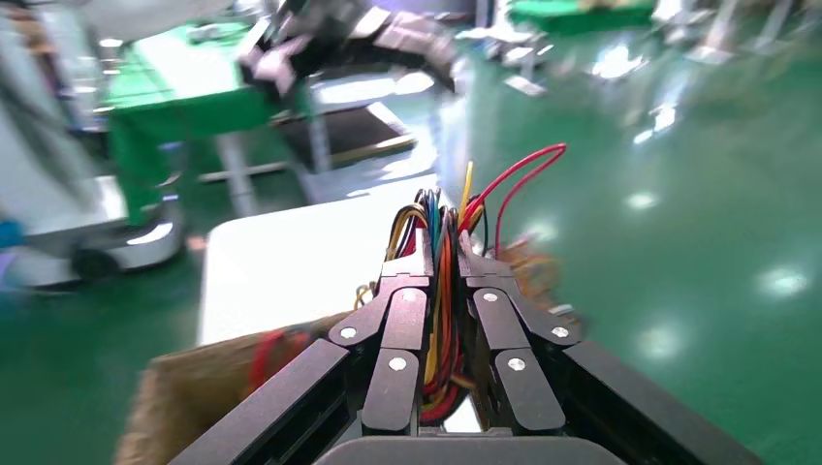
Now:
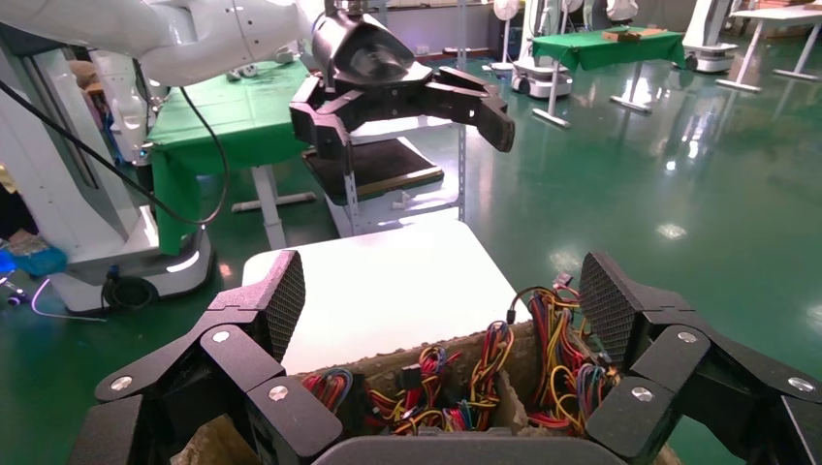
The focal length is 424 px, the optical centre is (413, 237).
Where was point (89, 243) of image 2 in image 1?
[48, 215]
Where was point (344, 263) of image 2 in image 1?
[313, 230]
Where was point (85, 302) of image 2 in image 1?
[50, 276]
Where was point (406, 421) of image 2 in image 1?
hidden
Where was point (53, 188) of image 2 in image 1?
[3, 156]
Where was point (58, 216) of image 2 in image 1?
[11, 186]
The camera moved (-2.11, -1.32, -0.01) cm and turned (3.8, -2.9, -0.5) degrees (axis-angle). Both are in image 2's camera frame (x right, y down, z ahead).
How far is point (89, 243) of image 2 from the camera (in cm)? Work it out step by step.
In image 1: (48, 215)
Lens distortion: small
Corrected for the turn = (48, 215) rotated by (-3.8, 2.9, 0.5) degrees = (84, 241)
Disparity in x = 84 − 89 = -5 px, too small to triangulate
Depth by eye ≈ 171.3 cm
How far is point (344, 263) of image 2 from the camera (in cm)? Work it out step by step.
In image 1: (313, 230)
Lens distortion: small
Corrected for the turn = (313, 230) rotated by (-3.8, 2.9, 0.5) degrees = (335, 257)
Disparity in x = 335 − 344 = -9 px, too small to triangulate
Depth by eye ≈ 100.8 cm
